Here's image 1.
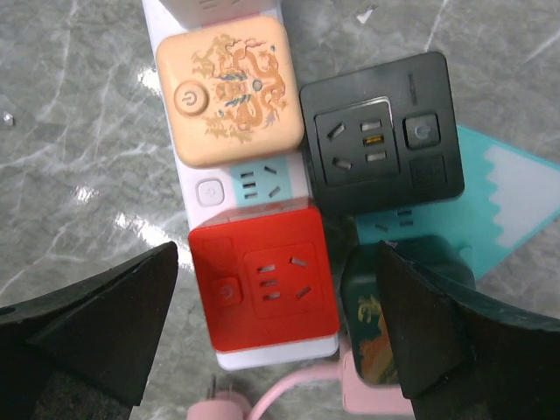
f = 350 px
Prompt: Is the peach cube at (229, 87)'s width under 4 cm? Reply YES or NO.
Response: NO

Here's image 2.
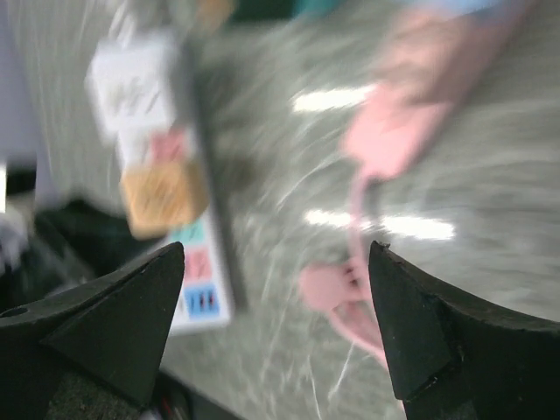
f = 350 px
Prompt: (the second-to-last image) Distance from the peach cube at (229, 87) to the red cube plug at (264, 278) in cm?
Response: Close to 8.2 cm.

